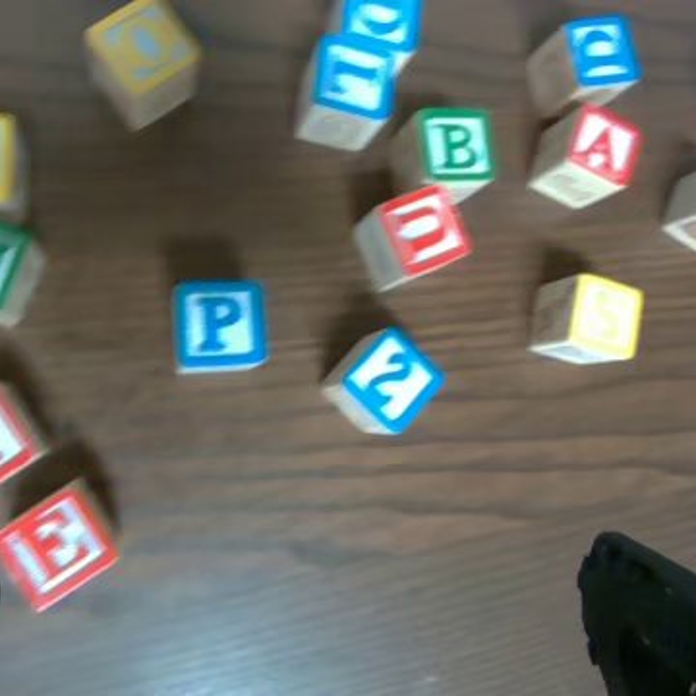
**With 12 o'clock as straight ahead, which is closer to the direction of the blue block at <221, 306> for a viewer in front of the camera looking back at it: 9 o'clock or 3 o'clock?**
3 o'clock.

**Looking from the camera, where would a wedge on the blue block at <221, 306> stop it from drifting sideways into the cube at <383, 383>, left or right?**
Right.

